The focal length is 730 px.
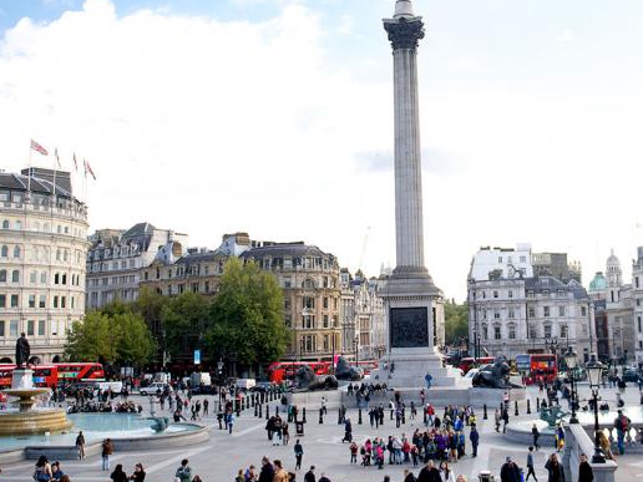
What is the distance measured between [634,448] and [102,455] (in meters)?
18.0

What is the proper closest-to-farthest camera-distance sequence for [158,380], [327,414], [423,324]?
[327,414]
[423,324]
[158,380]

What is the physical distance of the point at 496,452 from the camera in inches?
1046

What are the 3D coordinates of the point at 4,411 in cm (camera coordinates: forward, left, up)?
(3462, 1411, -771)

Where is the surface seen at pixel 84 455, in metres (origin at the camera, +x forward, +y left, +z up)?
(28.45, 8.80, -8.06)

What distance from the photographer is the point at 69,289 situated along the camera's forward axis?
81919 millimetres

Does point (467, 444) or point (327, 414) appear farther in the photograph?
point (327, 414)

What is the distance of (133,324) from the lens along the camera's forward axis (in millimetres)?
80832

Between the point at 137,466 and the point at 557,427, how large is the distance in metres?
15.5

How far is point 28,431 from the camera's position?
1301 inches

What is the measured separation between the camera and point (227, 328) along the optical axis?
76.5m

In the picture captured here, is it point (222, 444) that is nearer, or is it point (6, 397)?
point (222, 444)

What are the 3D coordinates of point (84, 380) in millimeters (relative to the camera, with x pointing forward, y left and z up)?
(64791, 19954, -11926)

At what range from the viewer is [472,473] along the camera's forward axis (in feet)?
73.7

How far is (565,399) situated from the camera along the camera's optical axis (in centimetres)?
4637

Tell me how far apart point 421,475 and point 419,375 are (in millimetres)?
34288

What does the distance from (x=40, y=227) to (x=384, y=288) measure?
138ft

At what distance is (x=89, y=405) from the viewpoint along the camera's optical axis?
156ft

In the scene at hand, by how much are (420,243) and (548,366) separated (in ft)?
62.0

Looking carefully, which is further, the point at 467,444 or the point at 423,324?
the point at 423,324

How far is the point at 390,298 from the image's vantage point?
53.0 m

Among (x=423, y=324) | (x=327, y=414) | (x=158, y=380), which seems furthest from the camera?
(x=158, y=380)

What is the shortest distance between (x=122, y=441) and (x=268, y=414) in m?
12.9
